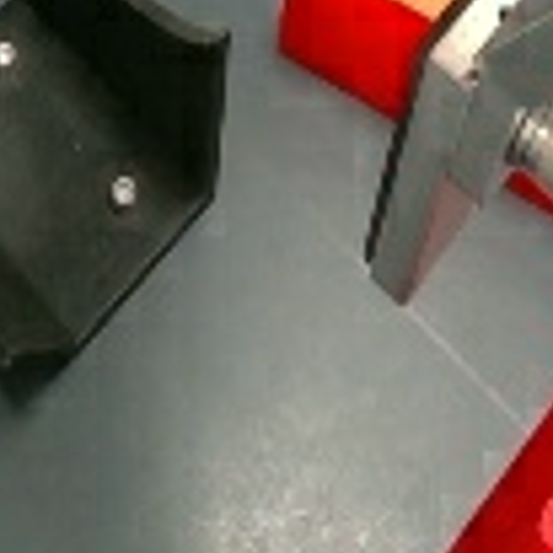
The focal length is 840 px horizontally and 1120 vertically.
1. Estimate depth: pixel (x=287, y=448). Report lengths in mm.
307 mm.
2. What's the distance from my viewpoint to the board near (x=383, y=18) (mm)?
338 mm.
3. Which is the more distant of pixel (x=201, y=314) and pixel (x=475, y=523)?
Pixel (x=201, y=314).
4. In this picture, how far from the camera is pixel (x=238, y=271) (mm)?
332 mm.
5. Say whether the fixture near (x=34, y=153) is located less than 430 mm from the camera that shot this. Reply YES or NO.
YES.
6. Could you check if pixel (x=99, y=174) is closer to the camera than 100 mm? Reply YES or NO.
NO.
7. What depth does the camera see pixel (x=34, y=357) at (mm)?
306 mm.
